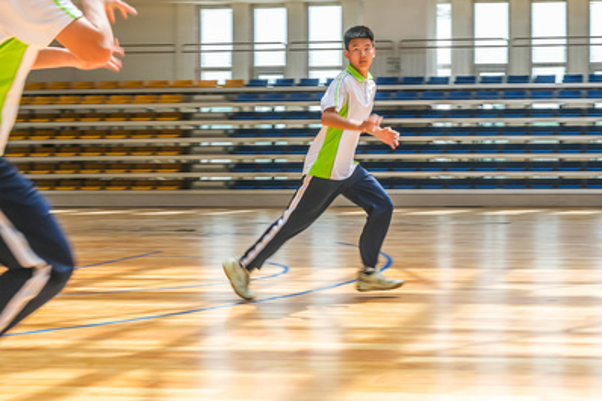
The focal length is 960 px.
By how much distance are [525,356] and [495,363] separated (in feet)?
0.71

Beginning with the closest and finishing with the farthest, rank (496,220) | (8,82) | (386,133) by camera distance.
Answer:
(8,82) < (386,133) < (496,220)

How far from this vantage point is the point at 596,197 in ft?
50.2

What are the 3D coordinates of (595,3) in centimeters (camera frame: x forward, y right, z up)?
(1690, 516, 346)

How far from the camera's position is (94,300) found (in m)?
5.66

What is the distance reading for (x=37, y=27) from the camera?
2.28 meters

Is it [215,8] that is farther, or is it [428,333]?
[215,8]

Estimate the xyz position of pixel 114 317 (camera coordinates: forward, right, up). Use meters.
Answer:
(5.04, -0.99, -0.62)

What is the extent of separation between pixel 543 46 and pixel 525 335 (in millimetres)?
12867

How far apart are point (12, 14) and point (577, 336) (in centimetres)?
311

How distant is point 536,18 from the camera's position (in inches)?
668

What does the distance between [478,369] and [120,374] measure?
1373 millimetres

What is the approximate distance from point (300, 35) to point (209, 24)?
1.74m

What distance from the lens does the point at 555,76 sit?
1598 cm

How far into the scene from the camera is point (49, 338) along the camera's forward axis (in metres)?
4.43

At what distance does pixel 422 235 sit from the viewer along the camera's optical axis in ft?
33.8

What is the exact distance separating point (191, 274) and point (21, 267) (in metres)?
4.51

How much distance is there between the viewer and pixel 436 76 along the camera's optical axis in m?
16.4

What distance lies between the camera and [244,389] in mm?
3419

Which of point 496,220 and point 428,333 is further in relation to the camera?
point 496,220

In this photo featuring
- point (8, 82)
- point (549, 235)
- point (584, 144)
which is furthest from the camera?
point (584, 144)

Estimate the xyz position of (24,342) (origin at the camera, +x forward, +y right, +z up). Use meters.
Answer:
(4.31, -1.25, -0.65)

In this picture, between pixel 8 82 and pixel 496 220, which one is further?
pixel 496 220
